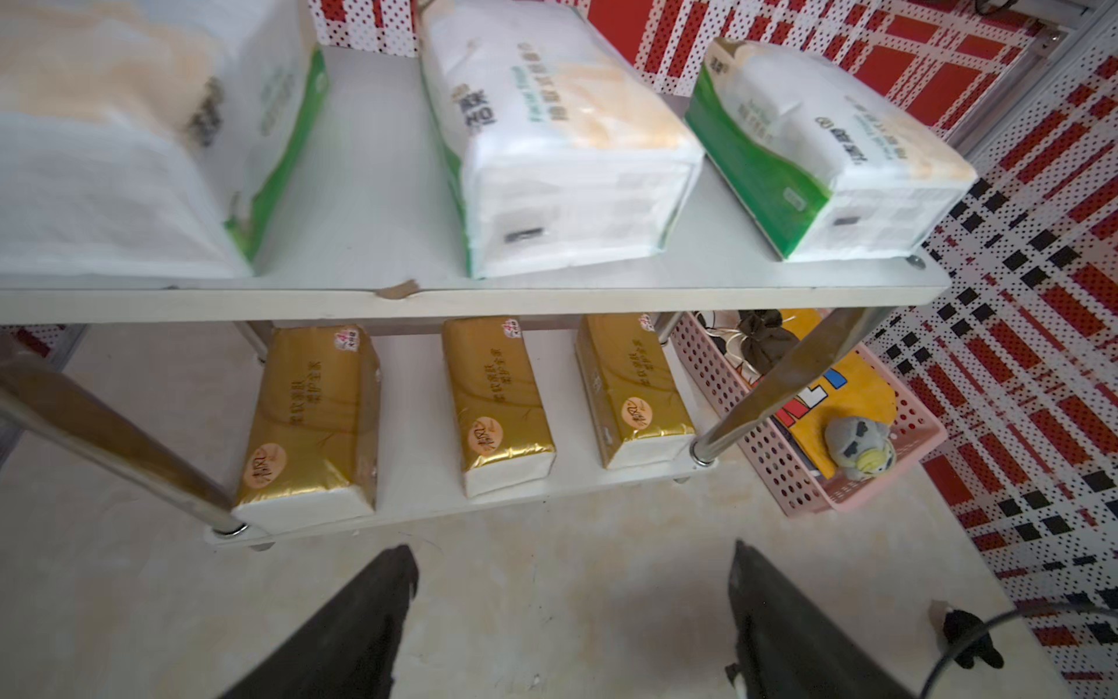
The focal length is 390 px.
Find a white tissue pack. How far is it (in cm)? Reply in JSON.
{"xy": [844, 178], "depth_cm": 17.2}
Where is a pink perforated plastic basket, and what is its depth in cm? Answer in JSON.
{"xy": [917, 433], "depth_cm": 55.5}
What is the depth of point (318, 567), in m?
0.382
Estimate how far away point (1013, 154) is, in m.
0.547
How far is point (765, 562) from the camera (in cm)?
8.3
